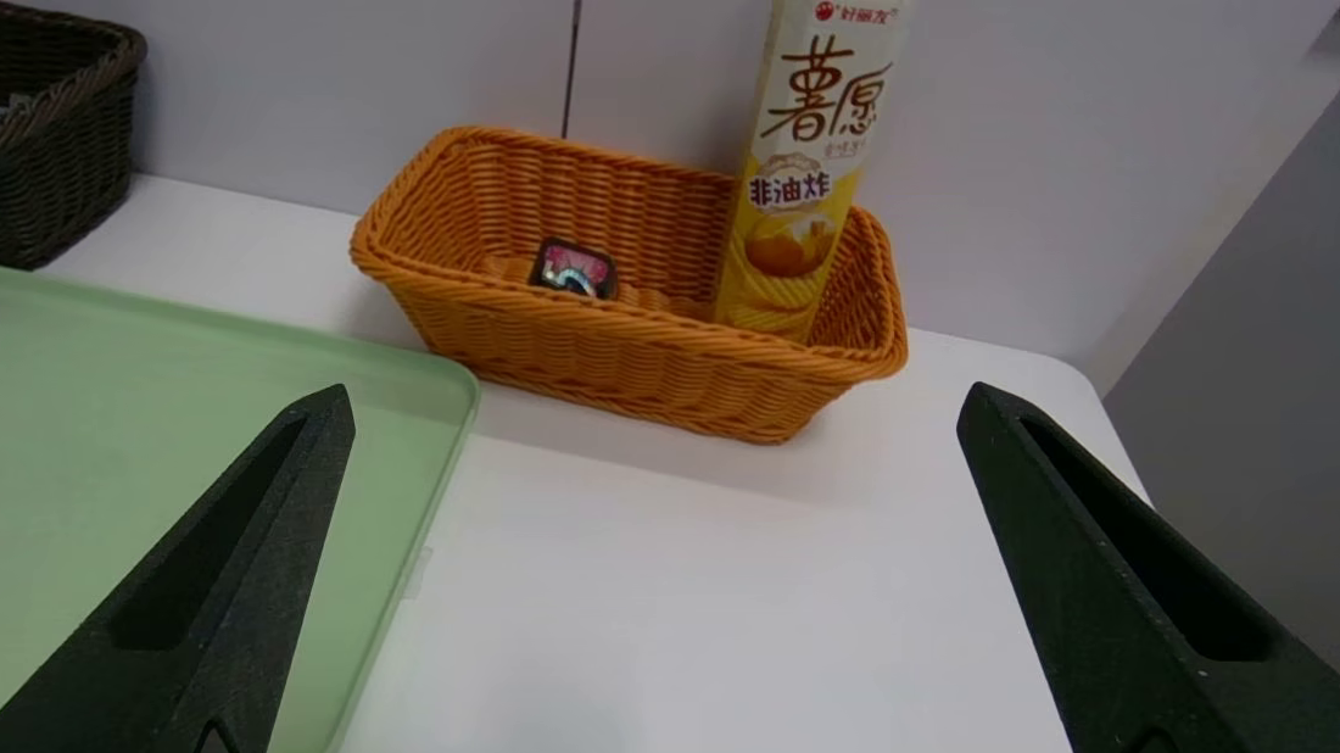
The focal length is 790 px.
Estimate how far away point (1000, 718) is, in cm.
34.9
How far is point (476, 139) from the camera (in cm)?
52.5
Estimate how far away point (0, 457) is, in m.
0.382
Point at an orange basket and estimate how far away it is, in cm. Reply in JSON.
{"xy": [500, 190], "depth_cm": 54.0}
